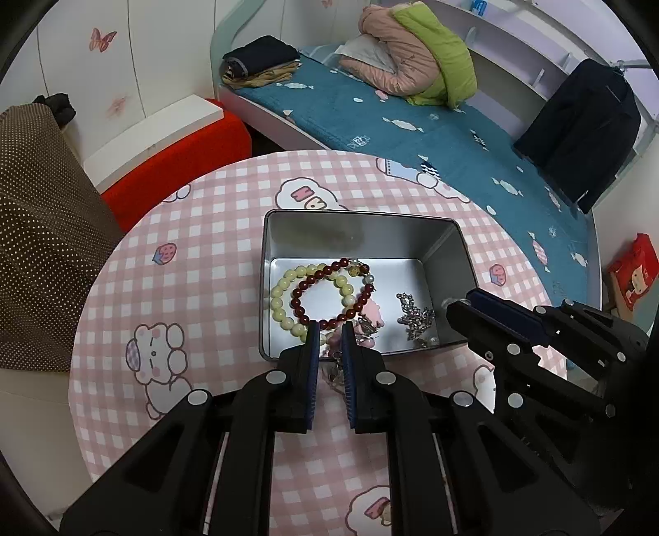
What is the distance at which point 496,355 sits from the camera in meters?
0.095

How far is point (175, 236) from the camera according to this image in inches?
8.30

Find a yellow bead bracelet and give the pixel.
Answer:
(284,303)

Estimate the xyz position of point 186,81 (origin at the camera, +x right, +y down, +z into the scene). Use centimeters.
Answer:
(-67.7, -86.3, 80.5)

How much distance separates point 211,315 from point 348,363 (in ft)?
0.464

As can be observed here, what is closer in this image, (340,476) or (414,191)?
(340,476)

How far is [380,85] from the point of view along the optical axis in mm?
986

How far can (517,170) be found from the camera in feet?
3.029

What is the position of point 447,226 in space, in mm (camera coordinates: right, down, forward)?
(93, -30, 184)

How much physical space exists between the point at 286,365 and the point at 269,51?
124.8 cm

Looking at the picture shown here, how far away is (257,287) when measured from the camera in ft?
0.665

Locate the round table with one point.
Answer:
(193,256)

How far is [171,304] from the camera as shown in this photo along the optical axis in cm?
18.2

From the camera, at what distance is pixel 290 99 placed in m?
0.839

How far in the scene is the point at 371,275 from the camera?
212 mm

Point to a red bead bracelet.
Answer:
(329, 295)

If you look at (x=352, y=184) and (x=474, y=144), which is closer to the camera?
(x=352, y=184)

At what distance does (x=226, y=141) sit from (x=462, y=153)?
3.228ft

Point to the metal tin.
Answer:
(363, 229)

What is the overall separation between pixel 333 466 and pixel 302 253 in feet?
0.571

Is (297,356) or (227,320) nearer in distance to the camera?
(297,356)
